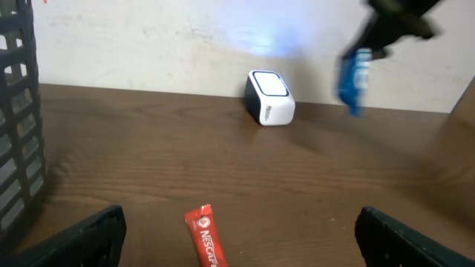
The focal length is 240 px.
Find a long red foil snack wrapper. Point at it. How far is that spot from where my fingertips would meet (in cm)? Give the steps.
Where the fingertips would meet: pixel (236, 219), depth ≈ 9.5 cm
Long red foil snack wrapper: pixel (198, 218), depth ≈ 28.6 cm
Forward = object depth - fingertip depth = 28.6 - 9.5 = 19.1 cm
Right of the fingertips ≈ -4.8 cm
Down from the fingertips ≈ 6.7 cm
Straight-line distance = sqrt(forward^2 + right^2 + down^2) = sqrt(19.1^2 + (-4.8)^2 + 6.7^2) = 20.8 cm
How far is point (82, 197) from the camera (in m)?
0.292
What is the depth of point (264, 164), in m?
0.418
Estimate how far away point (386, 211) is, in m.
0.372
